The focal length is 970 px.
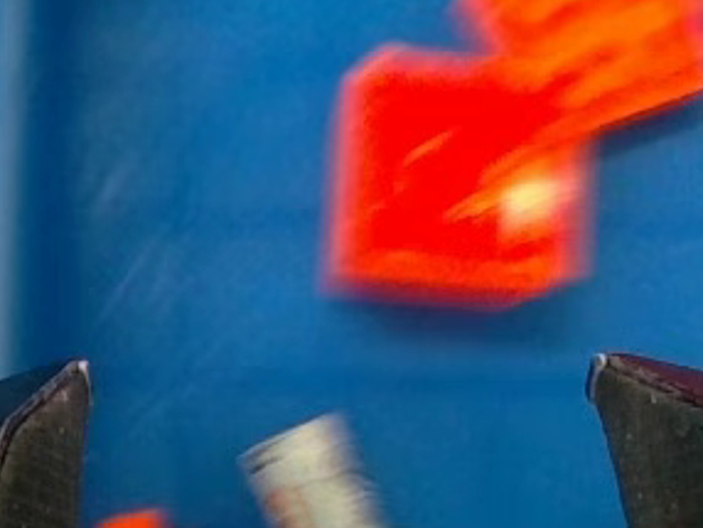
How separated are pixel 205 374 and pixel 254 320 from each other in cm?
1.1

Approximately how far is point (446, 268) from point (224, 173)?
0.037 metres

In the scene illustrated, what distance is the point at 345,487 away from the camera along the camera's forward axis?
137 millimetres

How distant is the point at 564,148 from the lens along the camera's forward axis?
0.145 m

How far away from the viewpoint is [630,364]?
3.93 inches

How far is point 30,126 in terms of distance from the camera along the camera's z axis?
0.475 feet

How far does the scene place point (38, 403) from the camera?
0.080 meters

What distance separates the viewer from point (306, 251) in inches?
5.83

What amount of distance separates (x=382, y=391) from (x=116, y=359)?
1.55 inches

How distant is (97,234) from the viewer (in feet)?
0.474

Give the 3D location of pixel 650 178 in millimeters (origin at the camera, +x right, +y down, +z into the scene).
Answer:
(45, -13, 159)

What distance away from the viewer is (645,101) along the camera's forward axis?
0.514 ft

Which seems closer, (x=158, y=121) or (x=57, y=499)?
(x=57, y=499)

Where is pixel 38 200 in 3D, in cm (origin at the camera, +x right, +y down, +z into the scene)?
(-4.8, -1.0, 14.3)

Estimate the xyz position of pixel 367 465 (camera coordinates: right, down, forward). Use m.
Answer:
(0.002, 0.029, 0.141)

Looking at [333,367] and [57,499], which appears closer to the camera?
[57,499]

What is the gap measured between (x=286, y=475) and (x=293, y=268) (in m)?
0.031

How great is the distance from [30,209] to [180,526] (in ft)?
0.172

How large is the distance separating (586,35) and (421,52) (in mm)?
24

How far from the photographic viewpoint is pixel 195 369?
14.2 cm
